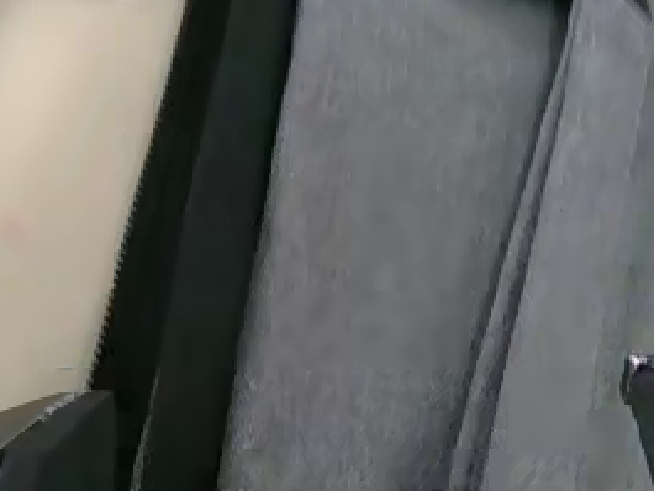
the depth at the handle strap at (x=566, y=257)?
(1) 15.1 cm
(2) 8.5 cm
(1)
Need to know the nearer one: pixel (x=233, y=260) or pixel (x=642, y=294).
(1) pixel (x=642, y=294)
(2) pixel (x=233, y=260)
(2)
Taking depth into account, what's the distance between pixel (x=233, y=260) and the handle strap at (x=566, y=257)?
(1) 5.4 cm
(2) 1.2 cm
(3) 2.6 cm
(1)
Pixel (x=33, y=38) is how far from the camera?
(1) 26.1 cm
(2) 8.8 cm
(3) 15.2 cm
(3)
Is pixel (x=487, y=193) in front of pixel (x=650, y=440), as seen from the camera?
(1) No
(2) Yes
(1)
